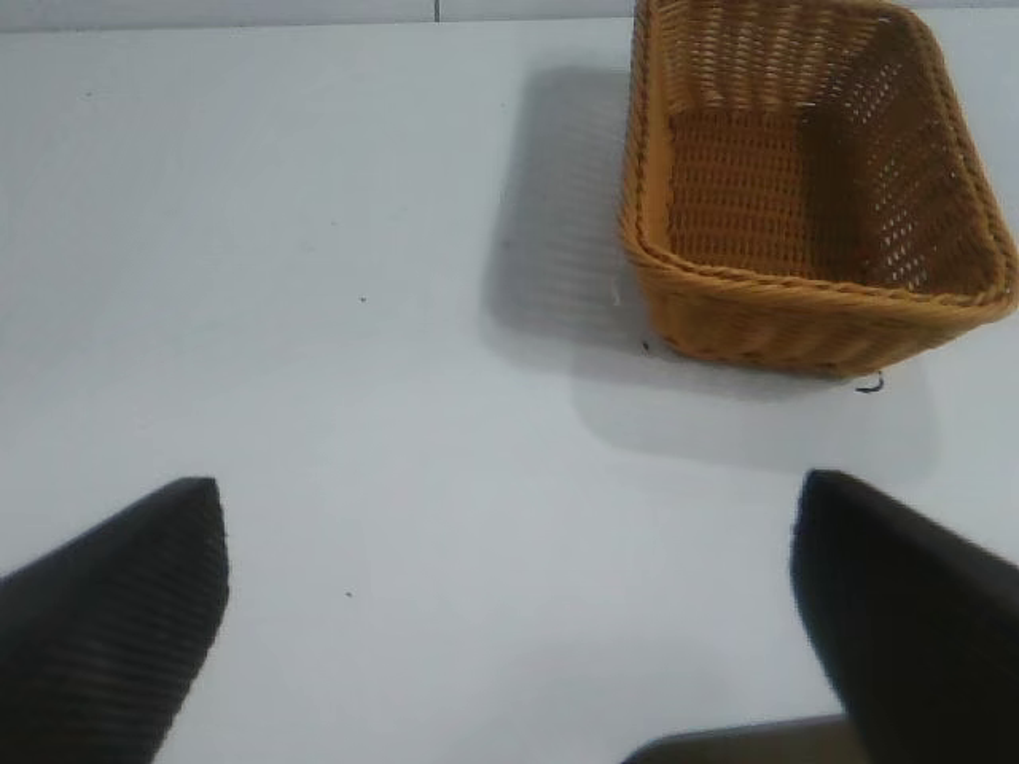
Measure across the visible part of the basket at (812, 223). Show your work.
Real size ≈ 19.0 cm
Opposite edges: (624, 187), (987, 187)
Apparent size = 987 − 624 = 363 px
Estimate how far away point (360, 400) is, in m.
0.440
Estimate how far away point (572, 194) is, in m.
0.549
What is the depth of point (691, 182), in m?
0.542
